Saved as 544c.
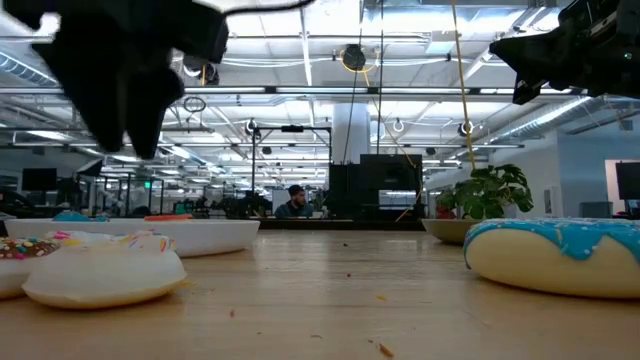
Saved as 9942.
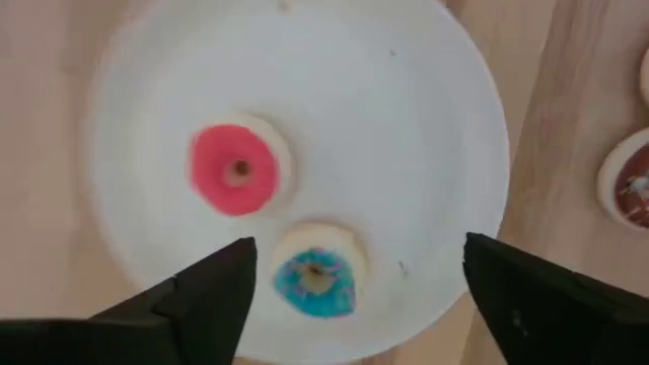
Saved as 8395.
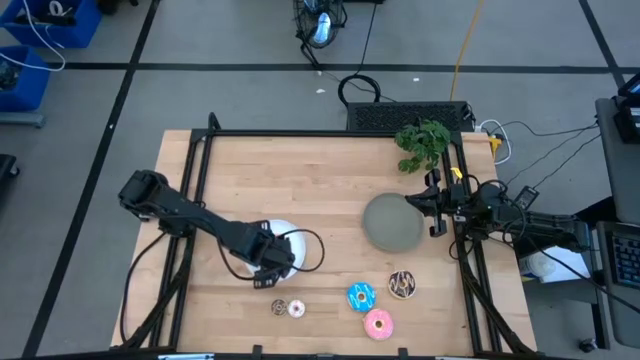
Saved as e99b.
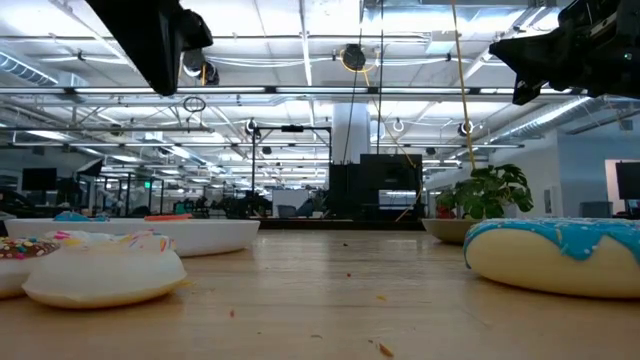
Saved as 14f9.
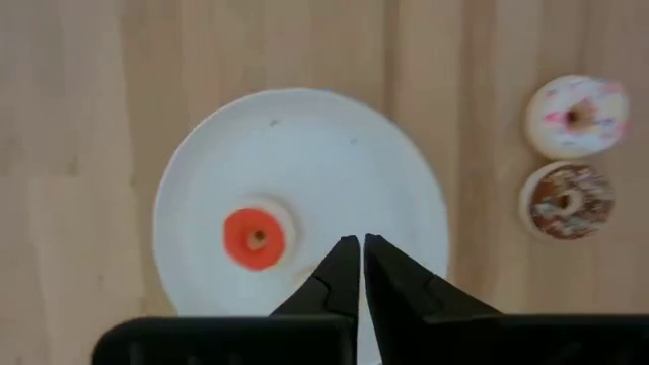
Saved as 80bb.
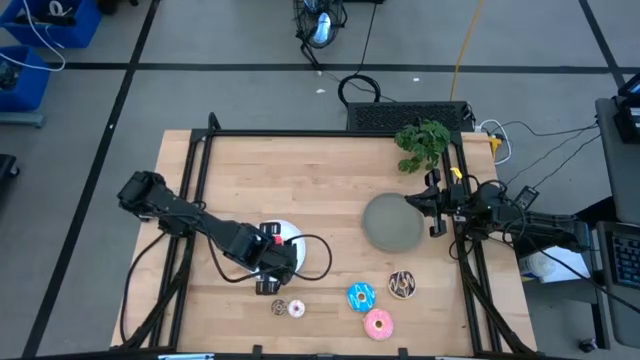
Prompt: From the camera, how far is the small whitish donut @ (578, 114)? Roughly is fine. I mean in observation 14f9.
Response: 19 cm

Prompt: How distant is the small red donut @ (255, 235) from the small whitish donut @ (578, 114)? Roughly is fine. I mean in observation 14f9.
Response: 21 cm

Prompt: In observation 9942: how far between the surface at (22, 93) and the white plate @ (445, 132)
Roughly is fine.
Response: 23 cm

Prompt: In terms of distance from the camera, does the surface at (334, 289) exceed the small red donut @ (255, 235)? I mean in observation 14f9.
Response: no

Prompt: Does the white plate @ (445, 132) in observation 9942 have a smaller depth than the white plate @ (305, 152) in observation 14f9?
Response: yes

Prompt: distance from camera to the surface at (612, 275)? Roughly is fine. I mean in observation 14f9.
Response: 21 cm

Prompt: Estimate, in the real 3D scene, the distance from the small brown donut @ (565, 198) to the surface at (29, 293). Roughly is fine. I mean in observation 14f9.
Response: 40 cm

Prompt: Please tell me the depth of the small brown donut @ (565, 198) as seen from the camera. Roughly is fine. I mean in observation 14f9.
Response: 19 cm

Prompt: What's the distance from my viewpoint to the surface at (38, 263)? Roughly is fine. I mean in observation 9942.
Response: 21 cm

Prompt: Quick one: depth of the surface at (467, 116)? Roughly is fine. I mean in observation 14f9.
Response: 21 cm

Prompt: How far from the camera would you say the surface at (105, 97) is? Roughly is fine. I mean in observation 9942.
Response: 16 cm

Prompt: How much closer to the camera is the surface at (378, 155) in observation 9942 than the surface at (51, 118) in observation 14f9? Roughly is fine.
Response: 9 cm

